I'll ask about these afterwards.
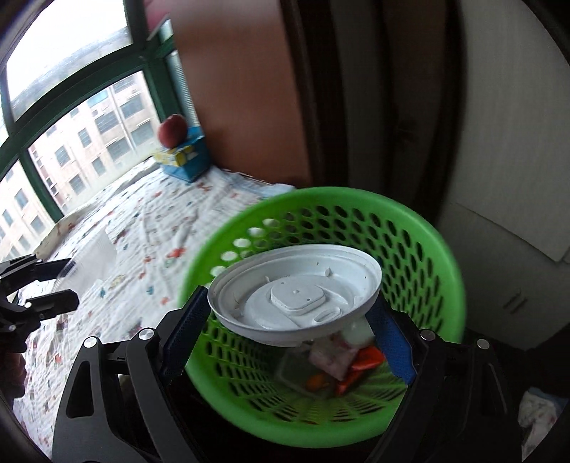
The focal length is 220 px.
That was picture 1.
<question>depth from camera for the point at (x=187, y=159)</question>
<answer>454 mm</answer>
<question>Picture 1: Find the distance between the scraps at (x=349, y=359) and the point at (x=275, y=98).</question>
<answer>383 mm</answer>
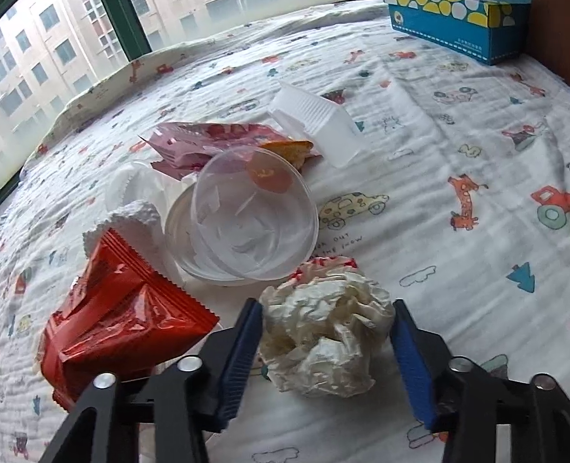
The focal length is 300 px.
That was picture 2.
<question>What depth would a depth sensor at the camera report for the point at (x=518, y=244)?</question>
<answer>134 mm</answer>
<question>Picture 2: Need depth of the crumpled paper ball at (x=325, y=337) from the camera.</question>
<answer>101 mm</answer>
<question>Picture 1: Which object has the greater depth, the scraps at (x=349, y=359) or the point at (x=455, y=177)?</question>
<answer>the point at (x=455, y=177)</answer>
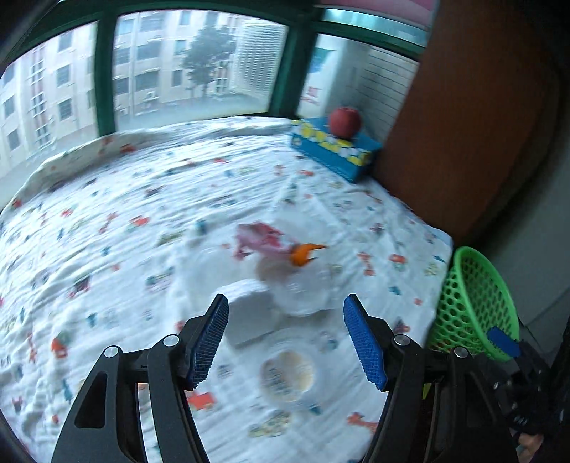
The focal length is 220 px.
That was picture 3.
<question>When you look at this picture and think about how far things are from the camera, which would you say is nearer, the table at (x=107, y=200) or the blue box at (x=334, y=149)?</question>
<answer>the table</answer>
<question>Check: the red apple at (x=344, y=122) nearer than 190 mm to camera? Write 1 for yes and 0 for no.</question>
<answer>0</answer>
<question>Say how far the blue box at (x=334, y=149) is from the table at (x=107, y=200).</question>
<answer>518 mm</answer>
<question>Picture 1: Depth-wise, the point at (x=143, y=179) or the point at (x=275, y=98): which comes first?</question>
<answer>the point at (x=275, y=98)</answer>
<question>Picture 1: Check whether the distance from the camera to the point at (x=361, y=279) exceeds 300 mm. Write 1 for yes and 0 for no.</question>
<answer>0</answer>
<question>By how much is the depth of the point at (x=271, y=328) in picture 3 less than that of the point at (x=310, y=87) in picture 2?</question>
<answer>85 mm</answer>
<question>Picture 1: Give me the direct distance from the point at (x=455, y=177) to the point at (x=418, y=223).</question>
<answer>264 mm</answer>
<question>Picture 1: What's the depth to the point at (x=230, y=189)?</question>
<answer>410 mm</answer>
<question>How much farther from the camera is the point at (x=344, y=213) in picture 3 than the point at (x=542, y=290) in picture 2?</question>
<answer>309 mm</answer>
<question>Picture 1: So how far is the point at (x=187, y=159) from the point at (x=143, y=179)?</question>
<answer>315 mm</answer>
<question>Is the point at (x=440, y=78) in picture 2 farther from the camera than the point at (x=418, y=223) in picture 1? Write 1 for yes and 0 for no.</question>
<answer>1</answer>
